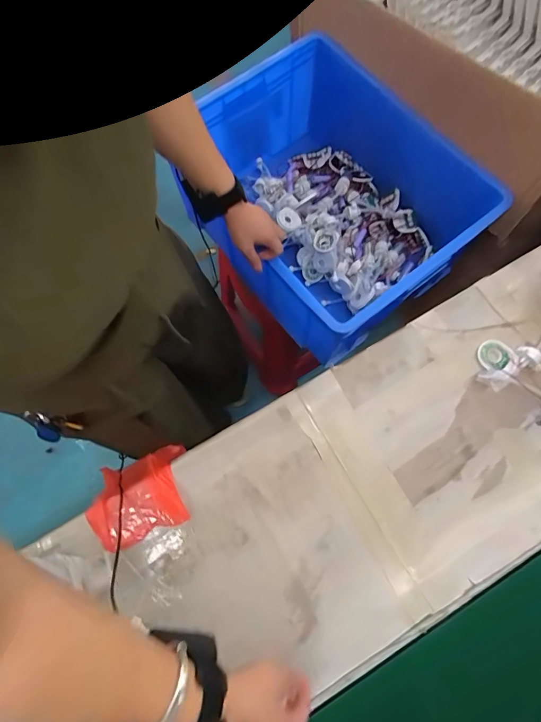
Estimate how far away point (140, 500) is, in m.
0.529
